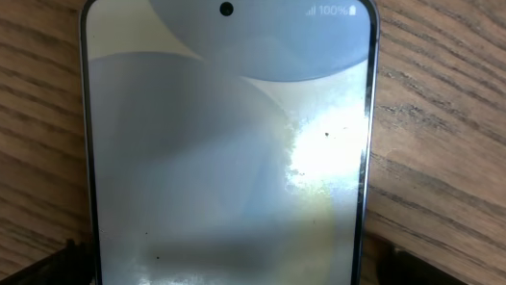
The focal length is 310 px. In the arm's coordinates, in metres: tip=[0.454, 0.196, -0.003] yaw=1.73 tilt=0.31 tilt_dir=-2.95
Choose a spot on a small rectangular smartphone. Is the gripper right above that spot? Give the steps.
Small rectangular smartphone: at (228, 70)
Spot straight below the gripper: (235, 263)
Gap right in the image ≈ -0.002 m
Gap up in the image ≈ 0.056 m
Image right, in the arm's axes = (cos(yaw), sin(yaw)) = (cos(1.73), sin(1.73)) = (-0.159, 0.987)
Image up, in the arm's axes = (-sin(yaw), cos(yaw)) = (-0.987, -0.159)
Move = gap right × image right + gap up × image up = -0.002 × (-0.159, 0.987) + 0.056 × (-0.987, -0.159) = (-0.055, -0.011) m
Goal = tip + move = (0.454, 0.196) + (-0.055, -0.011) = (0.399, 0.185) m
Length of the move = √((-0.055)² + (-0.011)²) = 0.056 m
Lined up (within 0.02 m)? 0.056 ≥ 0.02, so no
